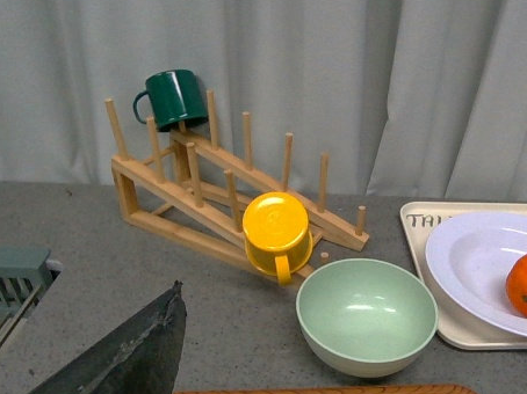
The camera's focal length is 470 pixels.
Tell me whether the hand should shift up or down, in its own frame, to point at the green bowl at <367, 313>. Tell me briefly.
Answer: Move down.
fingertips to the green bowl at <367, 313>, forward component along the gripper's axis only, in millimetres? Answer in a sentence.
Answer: Only counting the approach direction, the green bowl at <367, 313> is forward of the fingertip plane by 304 mm.
